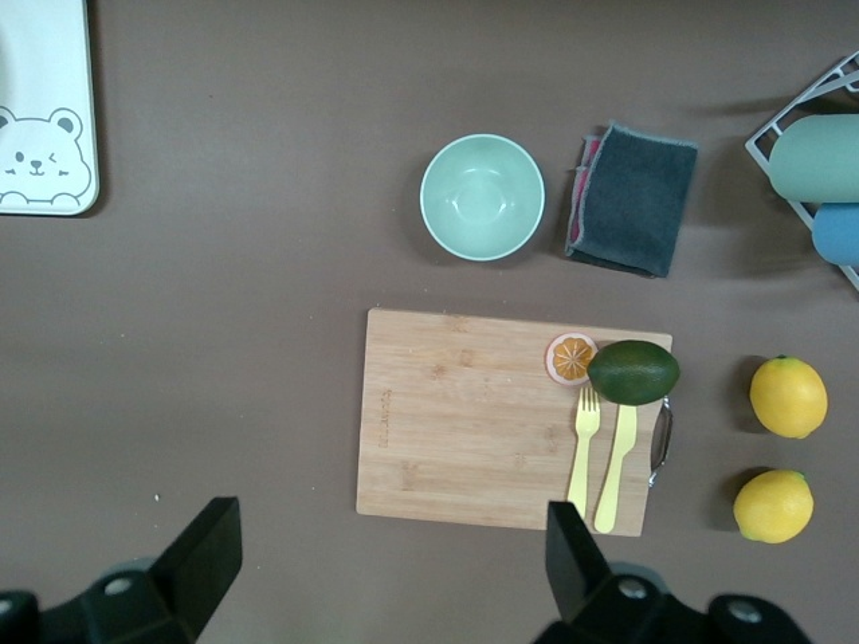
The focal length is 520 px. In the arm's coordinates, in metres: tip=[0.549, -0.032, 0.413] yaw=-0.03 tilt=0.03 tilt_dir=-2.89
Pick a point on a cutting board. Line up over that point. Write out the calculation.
Cutting board: at (470, 436)
Going straight down, the gripper lands at: (430, 333)
Gap right in the image ≈ 0.043 m
Gap up in the image ≈ -0.118 m
Image right, in the arm's axes = (cos(yaw), sin(yaw)) = (cos(-0.03), sin(-0.03)) = (1.000, -0.030)
Image up, in the arm's axes = (-sin(yaw), cos(yaw)) = (0.030, 1.000)
Move = gap right × image right + gap up × image up = 0.043 × (1.000, -0.030) + (-0.118) × (0.030, 1.000) = (0.039, -0.119) m
Goal = tip + move = (0.549, -0.032) + (0.039, -0.119) = (0.588, -0.151) m
Length of the move = √(0.039² + (-0.119)²) = 0.125 m
Lined up already (within 0.02 m)? 0.125 ≥ 0.02, so no
